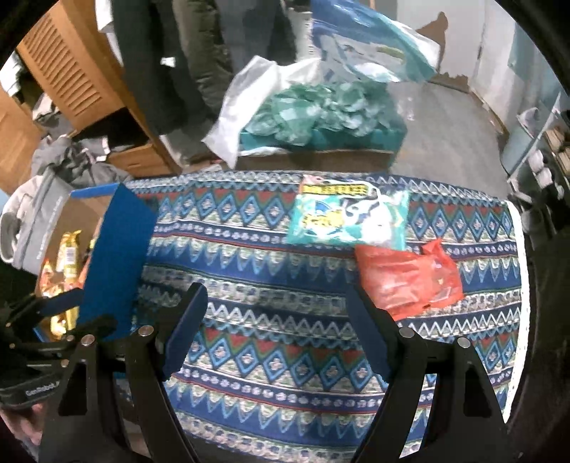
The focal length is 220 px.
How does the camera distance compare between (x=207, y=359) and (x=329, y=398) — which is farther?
(x=207, y=359)

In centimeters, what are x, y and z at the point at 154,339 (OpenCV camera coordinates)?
(-4.5, 4.1, 6.6)

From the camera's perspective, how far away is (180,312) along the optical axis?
8.3 centimetres

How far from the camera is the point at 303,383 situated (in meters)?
0.217

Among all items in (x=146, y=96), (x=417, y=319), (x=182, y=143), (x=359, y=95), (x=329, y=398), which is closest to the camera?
(x=329, y=398)

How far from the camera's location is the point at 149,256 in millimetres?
329

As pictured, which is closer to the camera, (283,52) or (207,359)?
(207,359)

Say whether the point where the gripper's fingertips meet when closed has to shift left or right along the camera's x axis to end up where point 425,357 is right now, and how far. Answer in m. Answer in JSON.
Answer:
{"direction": "right", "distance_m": 0.051}

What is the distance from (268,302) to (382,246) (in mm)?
161

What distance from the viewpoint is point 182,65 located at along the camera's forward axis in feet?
1.229

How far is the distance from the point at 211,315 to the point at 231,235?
0.115 m

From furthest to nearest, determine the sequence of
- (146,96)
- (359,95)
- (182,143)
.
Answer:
(182,143)
(146,96)
(359,95)

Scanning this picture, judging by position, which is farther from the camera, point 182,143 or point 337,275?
point 182,143

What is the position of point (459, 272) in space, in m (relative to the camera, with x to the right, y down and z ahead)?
(0.258, 0.059, 0.226)

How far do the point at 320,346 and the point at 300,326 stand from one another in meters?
0.037

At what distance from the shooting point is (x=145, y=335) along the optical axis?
6.6 centimetres

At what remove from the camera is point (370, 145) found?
0.393m

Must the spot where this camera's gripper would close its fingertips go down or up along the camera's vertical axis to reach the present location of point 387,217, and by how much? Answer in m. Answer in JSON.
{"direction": "up", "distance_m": 0.052}

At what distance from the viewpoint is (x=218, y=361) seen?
241mm

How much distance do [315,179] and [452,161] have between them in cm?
88.2

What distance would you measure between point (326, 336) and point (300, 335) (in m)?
0.032

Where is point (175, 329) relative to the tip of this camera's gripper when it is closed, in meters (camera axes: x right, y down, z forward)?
(-0.040, 0.002, -0.056)

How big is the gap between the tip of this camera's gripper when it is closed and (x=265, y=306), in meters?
0.152

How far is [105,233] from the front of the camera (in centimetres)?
24.0

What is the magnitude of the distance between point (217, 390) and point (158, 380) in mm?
236

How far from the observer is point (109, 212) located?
247mm

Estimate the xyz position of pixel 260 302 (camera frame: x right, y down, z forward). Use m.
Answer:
(-0.019, 0.092, 0.271)
